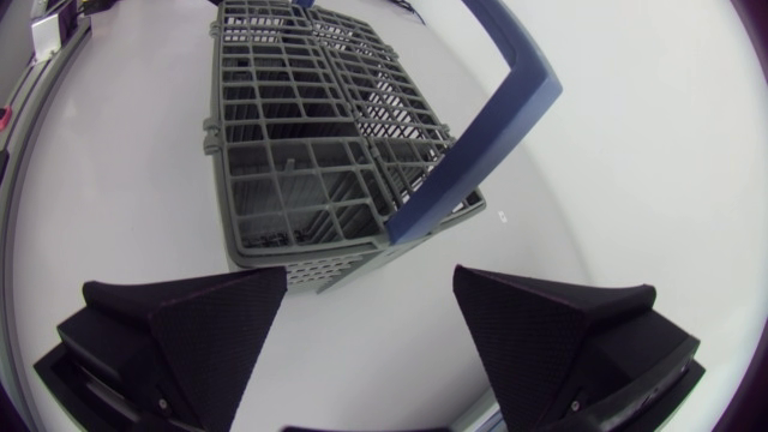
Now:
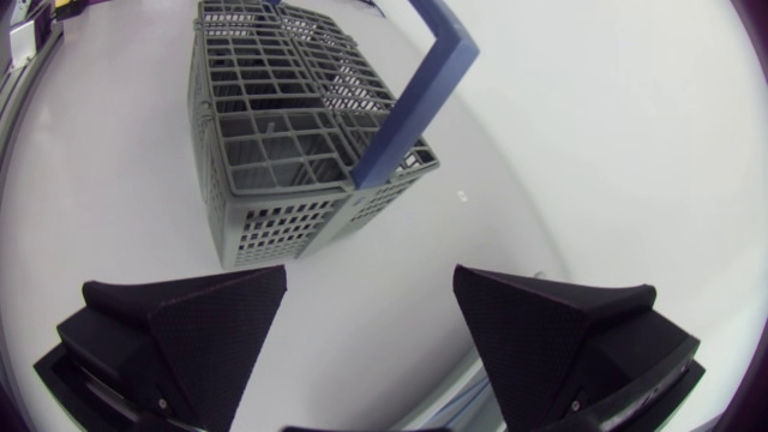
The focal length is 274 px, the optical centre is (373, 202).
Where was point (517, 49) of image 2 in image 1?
[559, 64]
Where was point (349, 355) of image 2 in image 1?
[379, 385]
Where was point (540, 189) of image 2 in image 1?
[576, 210]
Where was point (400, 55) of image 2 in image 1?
[440, 65]
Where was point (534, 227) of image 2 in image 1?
[568, 250]
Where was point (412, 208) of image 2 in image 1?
[452, 231]
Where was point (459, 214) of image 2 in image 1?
[497, 237]
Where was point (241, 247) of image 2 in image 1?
hidden
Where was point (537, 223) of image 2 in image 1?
[570, 246]
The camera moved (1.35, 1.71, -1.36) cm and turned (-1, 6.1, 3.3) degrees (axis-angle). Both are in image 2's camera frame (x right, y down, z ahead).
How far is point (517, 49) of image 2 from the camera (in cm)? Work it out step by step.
Same point in image 1: (559, 64)
Lens distortion: too large to triangulate
Depth by eye ≈ 52.0 cm
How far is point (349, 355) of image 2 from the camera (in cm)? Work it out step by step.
Same point in image 1: (379, 385)
Lens distortion: too large to triangulate
Depth by eye ≈ 20.4 cm
